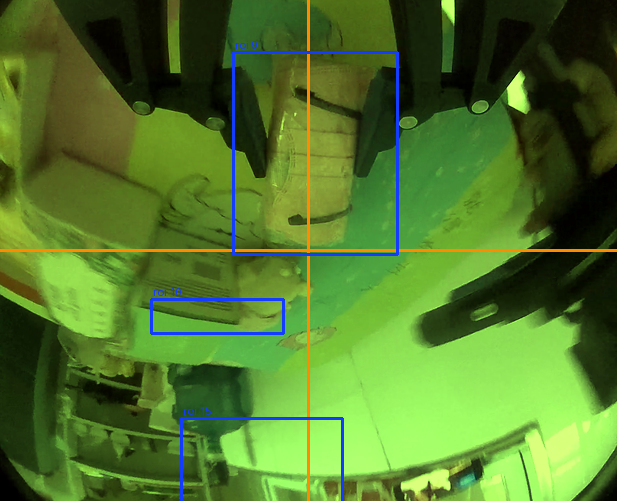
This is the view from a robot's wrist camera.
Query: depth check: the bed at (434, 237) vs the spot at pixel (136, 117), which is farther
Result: bed at (434, 237)
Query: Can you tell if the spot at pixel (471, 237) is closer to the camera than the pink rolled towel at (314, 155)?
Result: no
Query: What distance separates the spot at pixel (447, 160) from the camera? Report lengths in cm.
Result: 16.6
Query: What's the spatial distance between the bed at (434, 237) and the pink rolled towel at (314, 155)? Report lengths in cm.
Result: 18.9
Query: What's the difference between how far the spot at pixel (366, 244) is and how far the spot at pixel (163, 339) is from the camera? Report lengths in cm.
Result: 8.2
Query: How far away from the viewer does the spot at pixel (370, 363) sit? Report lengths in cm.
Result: 41.2
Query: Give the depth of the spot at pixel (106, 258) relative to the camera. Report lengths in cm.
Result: 9.1
